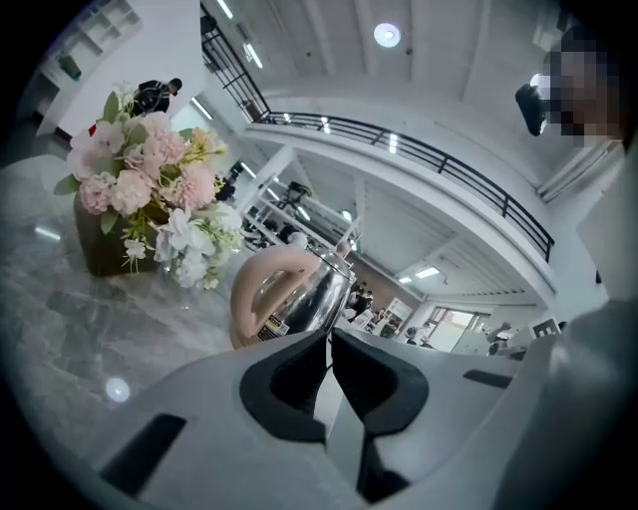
<question>How much distance separates the camera from the surface at (350, 157)? In m, please. Digits only.</question>
<answer>2.17</answer>
<question>Locate the kettle with one point.</question>
<answer>(300, 300)</answer>
